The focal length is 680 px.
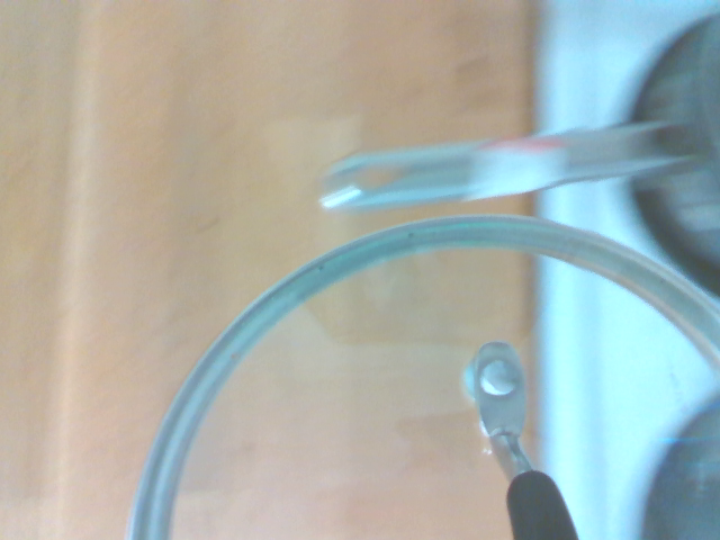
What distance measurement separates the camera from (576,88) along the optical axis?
0.395m

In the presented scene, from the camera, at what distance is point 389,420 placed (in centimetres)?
36.6

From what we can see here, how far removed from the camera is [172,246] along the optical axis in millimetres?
382

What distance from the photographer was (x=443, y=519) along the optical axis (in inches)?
14.08

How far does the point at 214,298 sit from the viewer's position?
0.377 metres

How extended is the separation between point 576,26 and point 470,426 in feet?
0.780

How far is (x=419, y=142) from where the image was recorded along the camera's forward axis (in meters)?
0.390

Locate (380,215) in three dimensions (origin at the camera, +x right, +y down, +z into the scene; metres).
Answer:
(0.011, -0.027, 0.384)

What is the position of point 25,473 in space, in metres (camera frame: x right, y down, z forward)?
(-0.178, 0.111, 0.364)

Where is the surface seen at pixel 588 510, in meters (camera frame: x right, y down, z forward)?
(0.118, 0.128, 0.358)

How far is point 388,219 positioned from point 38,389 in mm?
211

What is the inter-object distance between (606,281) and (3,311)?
33.2 cm

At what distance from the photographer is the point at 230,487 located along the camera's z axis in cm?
36.0

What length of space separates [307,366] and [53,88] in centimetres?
21.7

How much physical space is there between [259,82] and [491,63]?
0.135 metres

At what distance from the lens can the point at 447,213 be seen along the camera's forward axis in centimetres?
38.5

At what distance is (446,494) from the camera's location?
360 mm

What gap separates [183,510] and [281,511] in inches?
2.01
